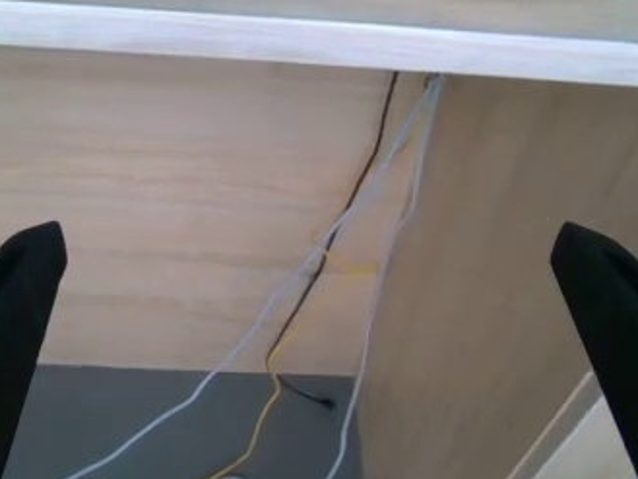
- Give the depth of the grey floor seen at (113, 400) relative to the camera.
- 46.1 inches
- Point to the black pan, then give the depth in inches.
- not in view
